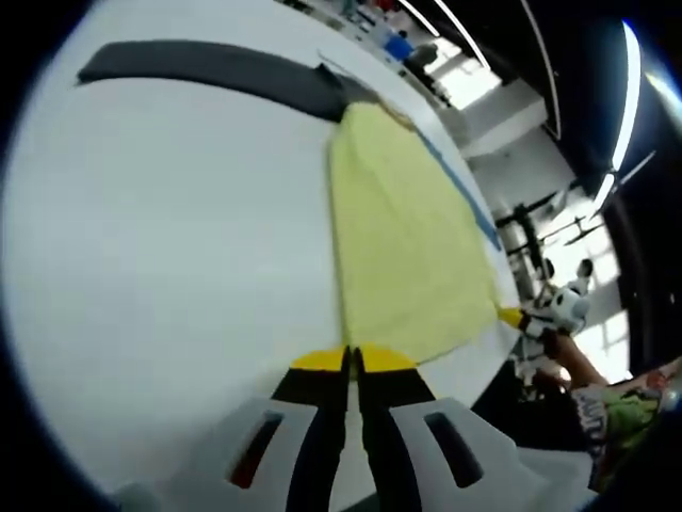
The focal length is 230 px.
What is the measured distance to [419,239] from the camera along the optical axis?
22.7 centimetres

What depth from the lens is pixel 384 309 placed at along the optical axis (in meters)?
0.153

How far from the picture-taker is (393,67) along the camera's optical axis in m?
1.759

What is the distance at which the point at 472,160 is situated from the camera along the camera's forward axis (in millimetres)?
3758

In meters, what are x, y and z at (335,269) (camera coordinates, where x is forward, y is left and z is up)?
(0.140, 0.010, -0.012)

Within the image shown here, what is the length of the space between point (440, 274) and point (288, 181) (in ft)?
0.588

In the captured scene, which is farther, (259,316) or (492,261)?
(492,261)

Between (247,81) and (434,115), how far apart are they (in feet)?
3.109

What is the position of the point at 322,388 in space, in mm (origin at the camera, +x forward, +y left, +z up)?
(70, 10, -50)

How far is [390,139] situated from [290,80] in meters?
0.160

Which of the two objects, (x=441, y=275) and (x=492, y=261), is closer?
(x=441, y=275)

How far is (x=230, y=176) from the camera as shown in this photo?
0.373ft

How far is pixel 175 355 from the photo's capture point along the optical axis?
0.064 metres

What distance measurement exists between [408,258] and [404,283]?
28 millimetres

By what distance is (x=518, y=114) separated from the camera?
2.664 meters

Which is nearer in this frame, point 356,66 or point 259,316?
point 259,316

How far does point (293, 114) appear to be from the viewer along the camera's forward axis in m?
0.176

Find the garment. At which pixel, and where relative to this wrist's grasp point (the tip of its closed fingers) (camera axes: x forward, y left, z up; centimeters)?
(405,245), offset (7.9, -5.3, 5.4)
